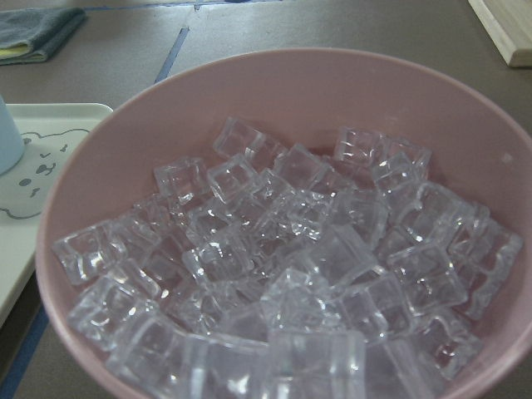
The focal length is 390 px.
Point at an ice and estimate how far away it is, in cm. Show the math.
Location: (314, 365)
Opposite edges: (271, 364), (364, 364)
Apparent size = 364 - 271 = 93 px
True size ≈ 2.5 cm
Depth = focal length × true size / apparent size = 390 × 2.5 / 93 = 10.5 cm
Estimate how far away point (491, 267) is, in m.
0.16
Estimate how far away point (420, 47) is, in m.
0.40
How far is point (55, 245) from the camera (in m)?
0.15
